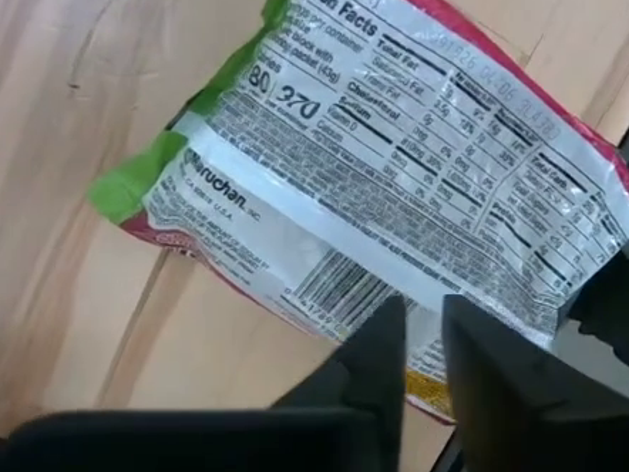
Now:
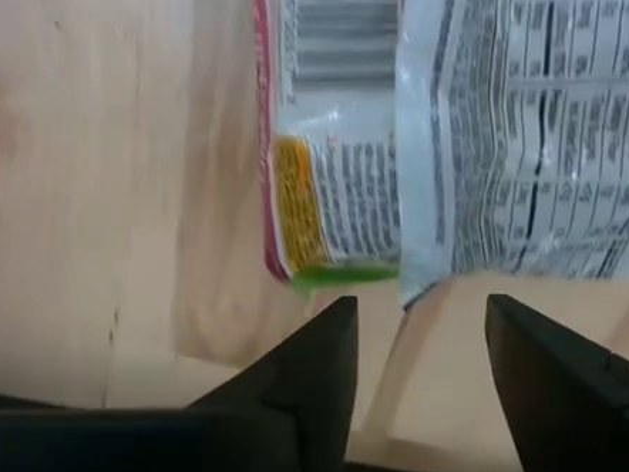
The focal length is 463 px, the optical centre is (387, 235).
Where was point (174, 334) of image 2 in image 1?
out of view
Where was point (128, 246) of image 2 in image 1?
out of view
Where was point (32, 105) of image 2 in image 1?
out of view
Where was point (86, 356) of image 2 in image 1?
out of view
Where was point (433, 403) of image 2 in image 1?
[172, 395]
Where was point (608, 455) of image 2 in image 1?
on the gripper
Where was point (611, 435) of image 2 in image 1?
on the gripper
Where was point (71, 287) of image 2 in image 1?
out of view
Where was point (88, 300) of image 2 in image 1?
out of view
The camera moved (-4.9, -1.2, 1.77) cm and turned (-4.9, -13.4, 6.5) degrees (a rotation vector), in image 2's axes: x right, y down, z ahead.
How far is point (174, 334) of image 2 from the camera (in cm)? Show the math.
Same point in image 1: out of view, so can't triangulate
Depth by eye ≈ 15.5 cm
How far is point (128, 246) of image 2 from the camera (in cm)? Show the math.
Same point in image 1: out of view, so can't triangulate
Depth by eye ≈ 14.3 cm
